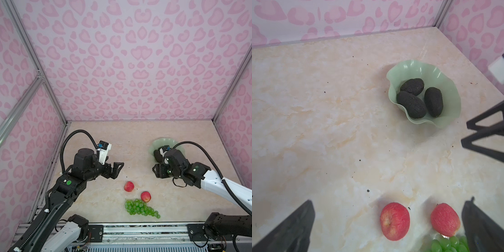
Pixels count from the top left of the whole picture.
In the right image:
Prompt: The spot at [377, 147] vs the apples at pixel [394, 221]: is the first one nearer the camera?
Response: No.

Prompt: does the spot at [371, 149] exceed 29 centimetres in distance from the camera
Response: Yes.

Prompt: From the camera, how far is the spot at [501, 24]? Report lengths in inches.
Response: Approx. 22.5 inches.

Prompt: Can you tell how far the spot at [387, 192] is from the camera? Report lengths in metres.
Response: Approx. 0.329 metres.

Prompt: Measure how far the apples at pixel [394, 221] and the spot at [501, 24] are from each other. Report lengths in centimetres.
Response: Approx. 77.8 centimetres.

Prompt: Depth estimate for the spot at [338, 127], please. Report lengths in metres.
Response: Approx. 0.378 metres.

